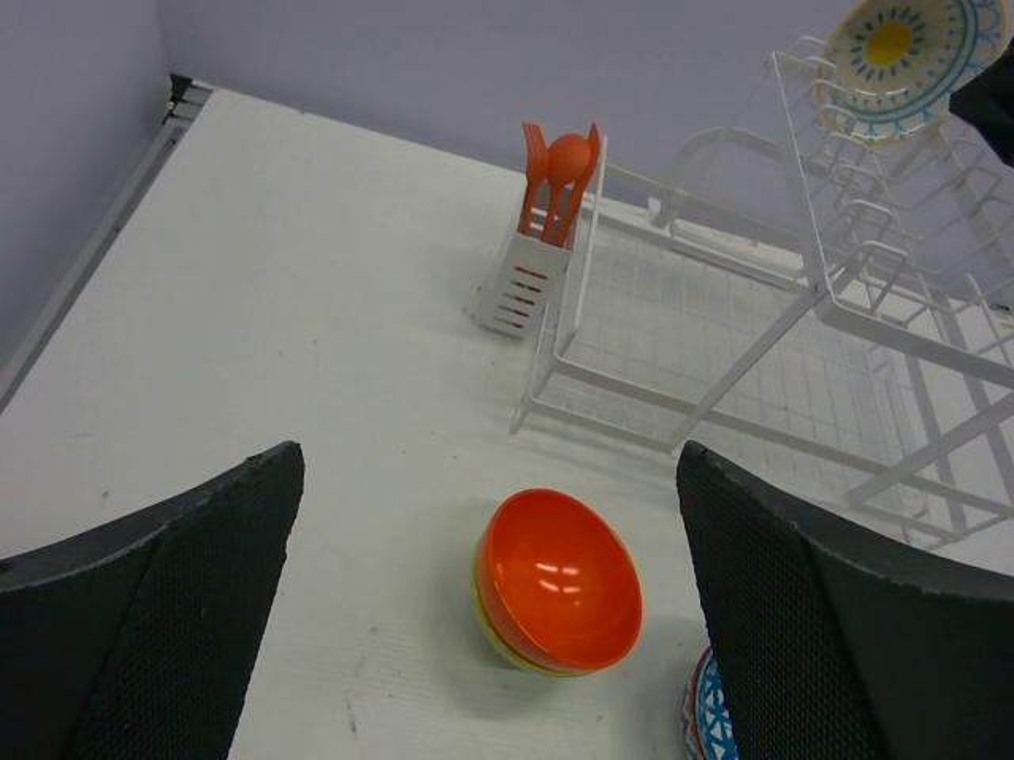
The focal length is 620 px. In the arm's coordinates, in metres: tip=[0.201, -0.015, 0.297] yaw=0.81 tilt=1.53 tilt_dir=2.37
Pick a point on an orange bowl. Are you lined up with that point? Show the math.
Orange bowl: pixel (558, 586)
Spot straight below the gripper: (366, 721)
Gap right in the image: about 0.109 m
Gap up in the image: about 0.076 m
Image right, in the arm's axes = (cos(yaw), sin(yaw)) = (cos(0.81), sin(0.81)) = (0.689, 0.724)
Image up, in the arm's axes = (-sin(yaw), cos(yaw)) = (-0.724, 0.689)
Move = gap right * image right + gap up * image up = 0.109 * (0.689, 0.724) + 0.076 * (-0.724, 0.689) = (0.020, 0.131) m
New position = tip + move = (0.201, -0.015) + (0.020, 0.131) = (0.221, 0.116) m
Distance to move = sqrt(0.020^2 + 0.131^2) = 0.133 m
Lined up (within 0.02 m)? 0.133 >= 0.02, so no
